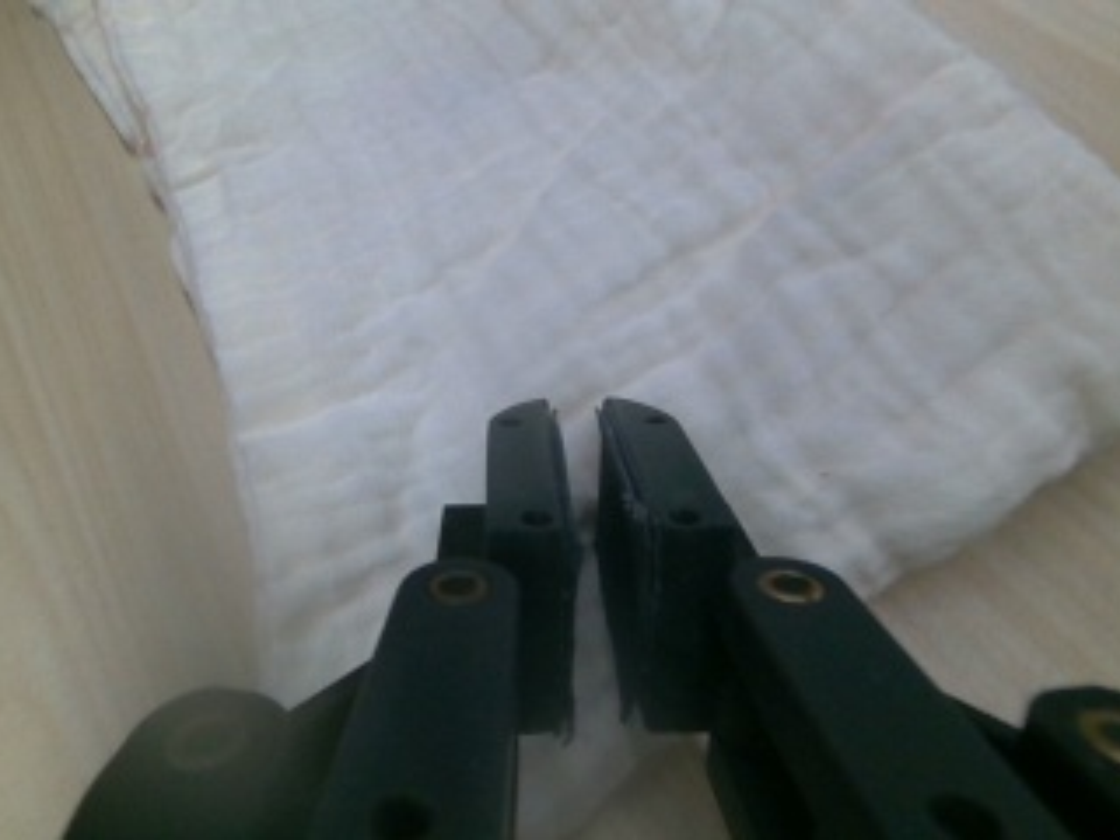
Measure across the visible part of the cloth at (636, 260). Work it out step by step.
Actual size ≈ 14.2 cm
Opposite edges: (212, 342), (1106, 171)
Size in pixels = √((1106 − 212)² + (342 − 171)²) = 910 px
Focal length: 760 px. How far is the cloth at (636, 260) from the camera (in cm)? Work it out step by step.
Distance = focal length × actual size ÷ size in pixels = 760 × 14.2 ÷ 910 = 11.9 cm
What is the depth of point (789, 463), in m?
0.096
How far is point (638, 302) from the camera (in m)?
0.116
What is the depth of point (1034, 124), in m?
0.117
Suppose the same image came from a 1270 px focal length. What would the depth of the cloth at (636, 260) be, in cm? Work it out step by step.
Distance = focal length × actual size ÷ size in pixels = 1270 × 14.2 ÷ 910 = 19.8 cm
